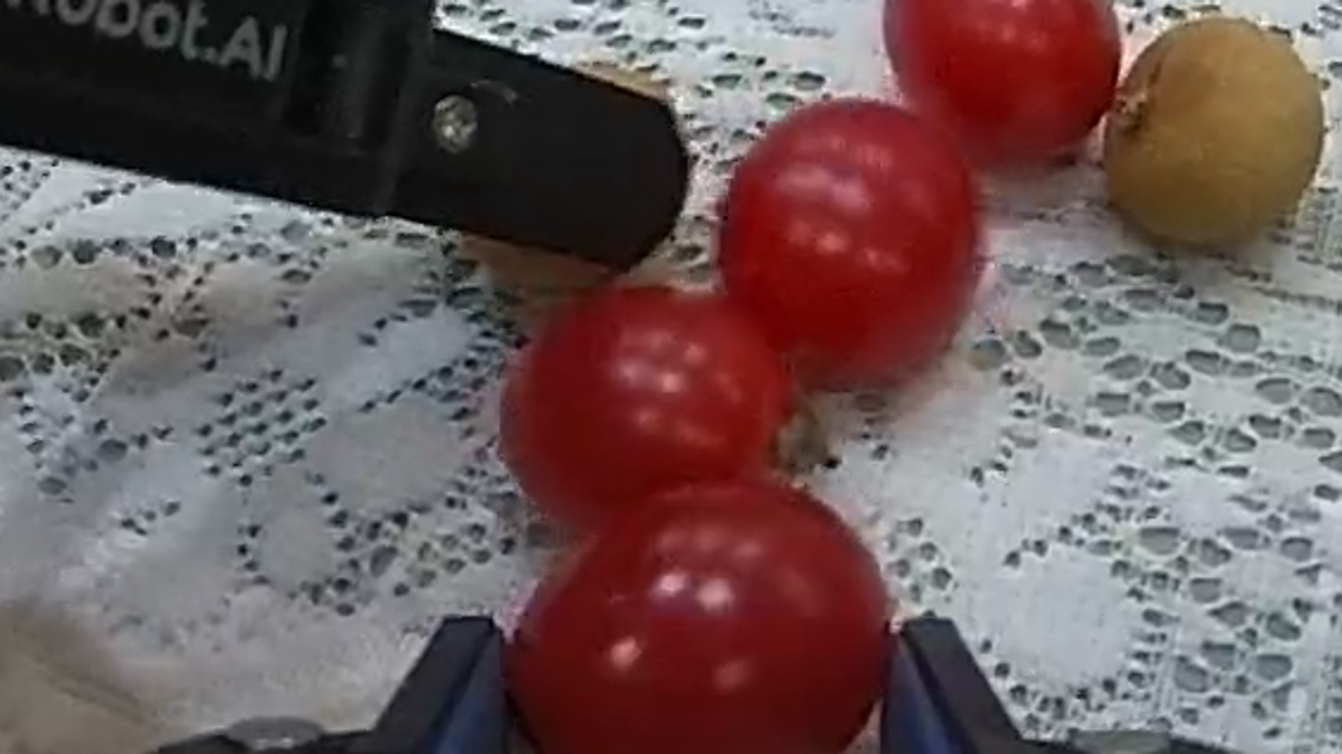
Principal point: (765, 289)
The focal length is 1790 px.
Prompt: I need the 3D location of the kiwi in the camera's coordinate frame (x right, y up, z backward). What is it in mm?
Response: (59, 12, -198)

